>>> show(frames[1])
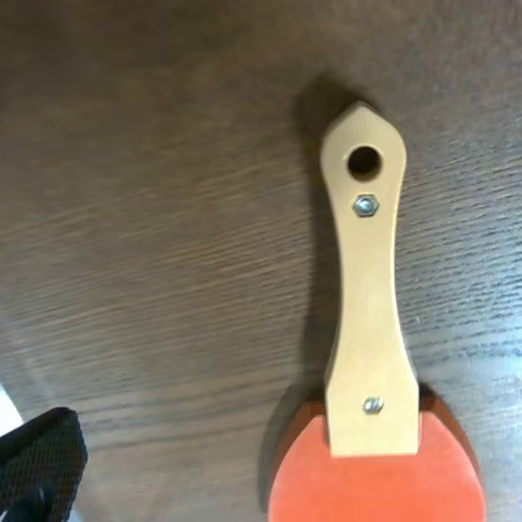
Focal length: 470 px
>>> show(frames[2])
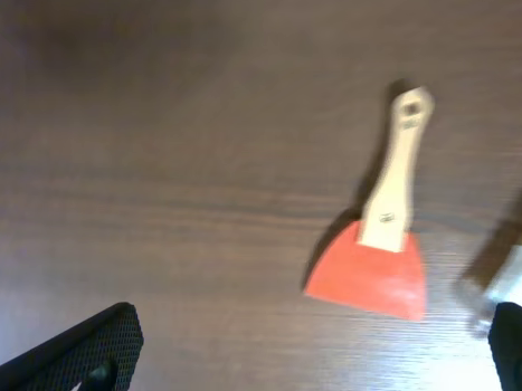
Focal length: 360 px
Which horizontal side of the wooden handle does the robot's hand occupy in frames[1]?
Left.
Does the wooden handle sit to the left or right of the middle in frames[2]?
Right.
